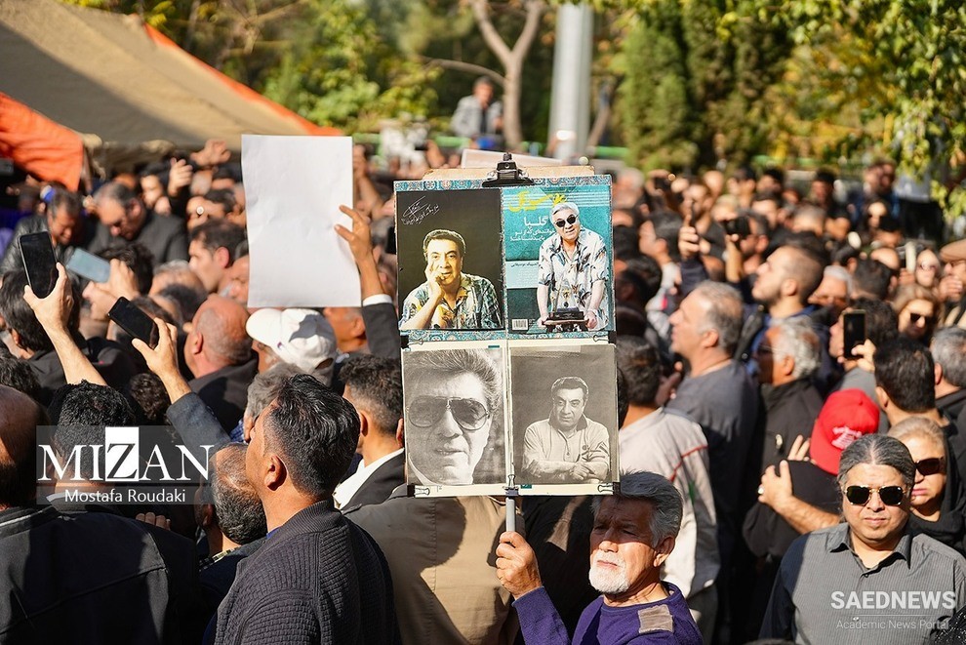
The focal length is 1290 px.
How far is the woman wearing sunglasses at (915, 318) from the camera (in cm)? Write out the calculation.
Edge pixels: (916, 283), (916, 340)
True span ~ 35.3 cm
Apparent span = 340 - 283 = 57 px
Depth = focal length * true span / apparent span = 1290 * 35.3 / 57 = 798.9 cm
